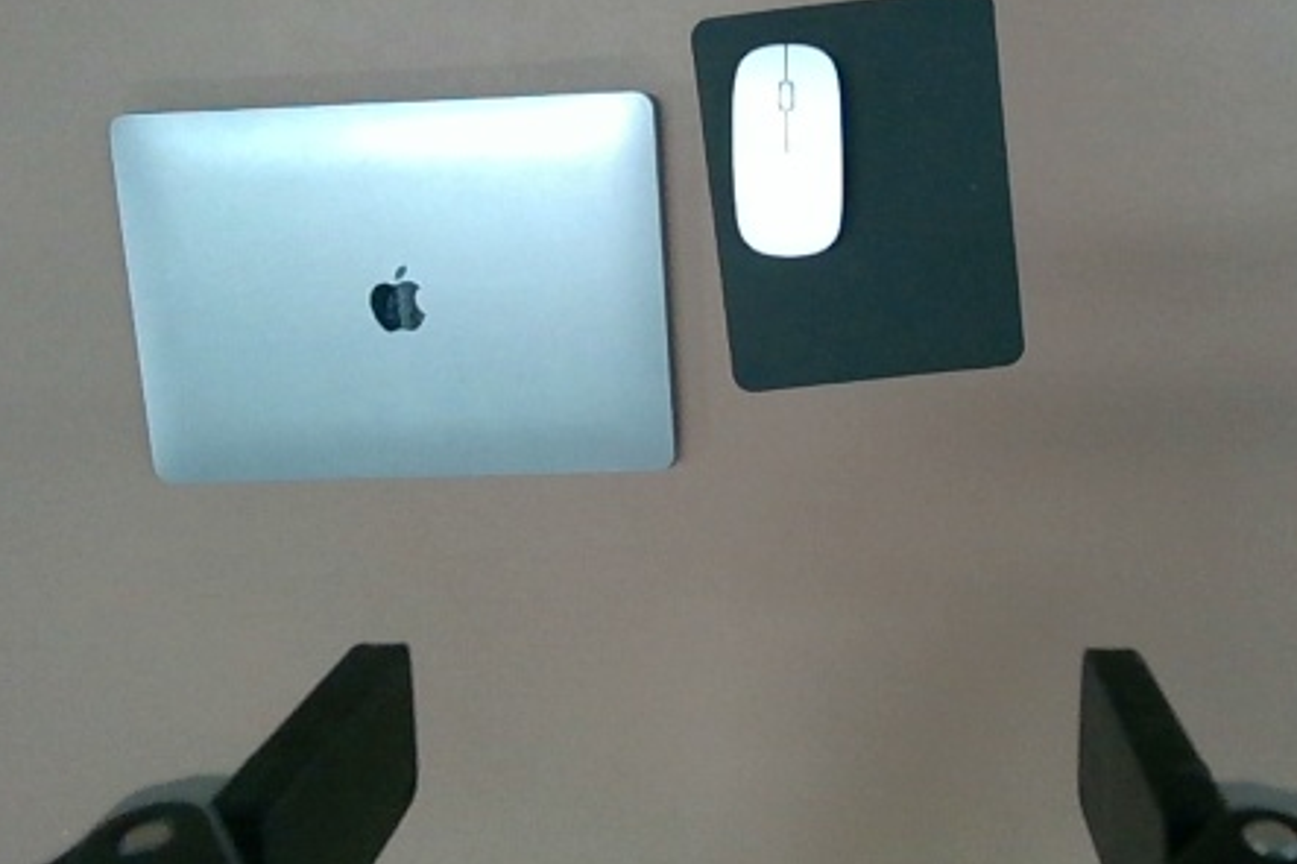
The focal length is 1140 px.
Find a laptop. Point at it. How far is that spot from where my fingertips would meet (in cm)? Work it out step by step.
Where the fingertips would meet: pixel (746, 708), depth ~ 16.4 cm
Laptop: pixel (414, 288), depth ~ 63.4 cm
Forward = object depth - fingertip depth = 63.4 - 16.4 = 47.0 cm
Right of the fingertips ~ -21.5 cm
Down from the fingertips ~ -5.7 cm
Total distance = sqrt(forward**2 + right**2 + down**2) = sqrt(47.0**2 + (-21.5)**2 + (-5.7)**2) = 52.0 cm
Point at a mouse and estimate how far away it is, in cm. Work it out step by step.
Location: (786, 98)
Edge pixels: (787, 45), (787, 256)
Size in pixels = 256 - 45 = 211 px
Real size ~ 11.4 cm
Depth = focal length * real size / size in pixels = 1140 * 11.4 / 211 = 61.6 cm
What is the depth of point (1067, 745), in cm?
67.3
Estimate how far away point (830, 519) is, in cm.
65.6
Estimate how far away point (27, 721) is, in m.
0.685
